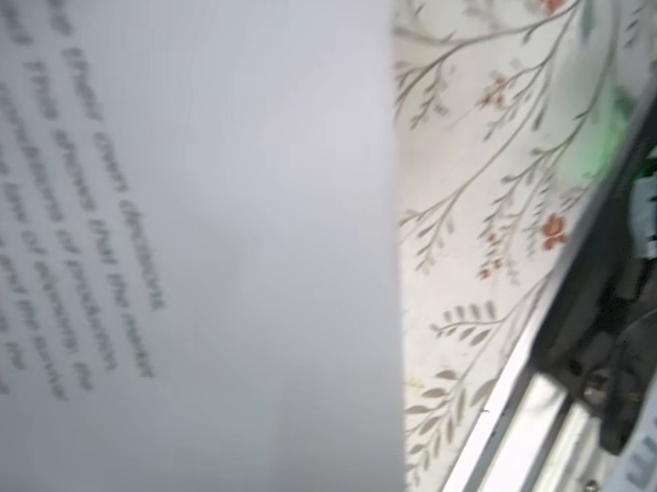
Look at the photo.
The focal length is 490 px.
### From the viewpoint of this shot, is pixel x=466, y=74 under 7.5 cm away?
No

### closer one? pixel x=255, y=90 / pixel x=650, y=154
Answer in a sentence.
That would be pixel x=255, y=90.

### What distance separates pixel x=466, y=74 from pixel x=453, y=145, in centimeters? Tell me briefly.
Just about 2.6 cm.

